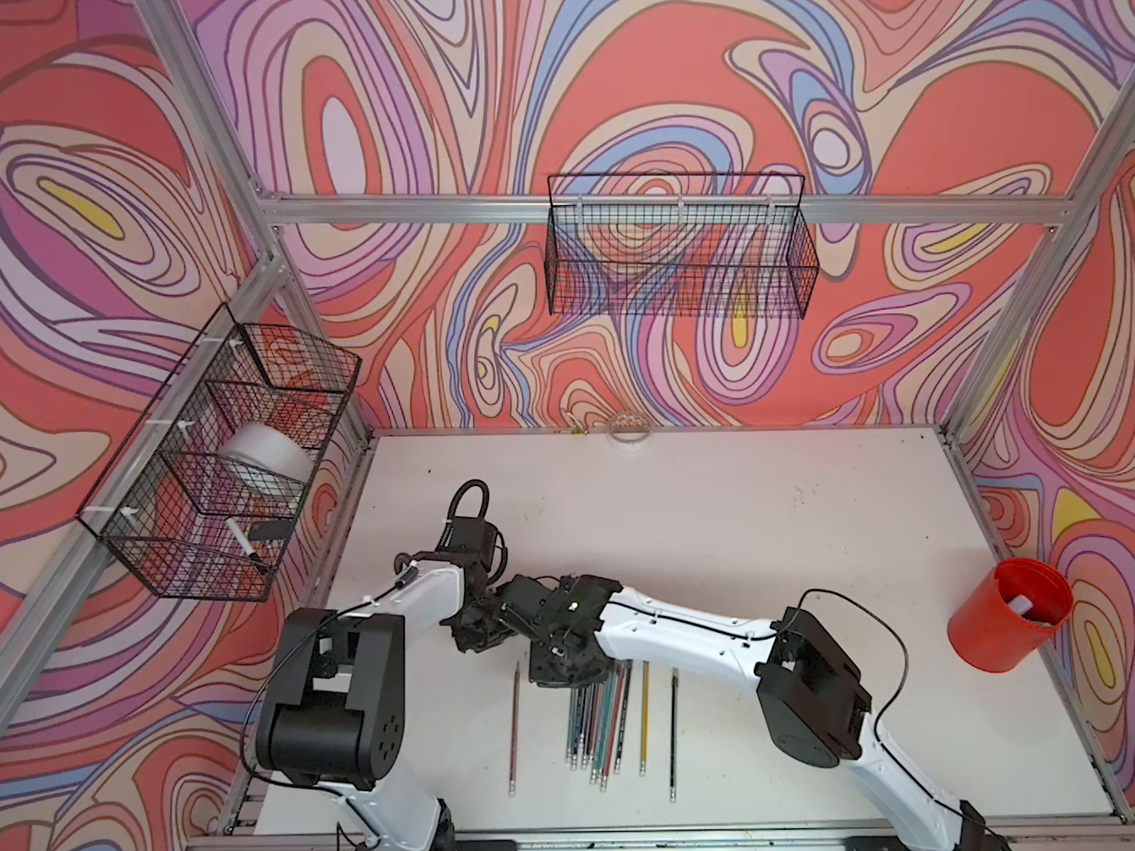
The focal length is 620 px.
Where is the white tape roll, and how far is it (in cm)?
(266, 446), 75.9 cm
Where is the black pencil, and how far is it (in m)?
(674, 686), 0.896 m
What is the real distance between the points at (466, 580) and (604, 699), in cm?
30.9
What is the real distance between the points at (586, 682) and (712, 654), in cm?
27.6
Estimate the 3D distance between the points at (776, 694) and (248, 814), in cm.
74.0
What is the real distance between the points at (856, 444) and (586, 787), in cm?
80.2
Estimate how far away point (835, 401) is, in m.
1.229
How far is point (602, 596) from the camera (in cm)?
65.8
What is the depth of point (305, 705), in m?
0.482
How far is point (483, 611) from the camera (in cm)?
80.1
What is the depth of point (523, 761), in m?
0.837
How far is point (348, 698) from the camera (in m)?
0.475
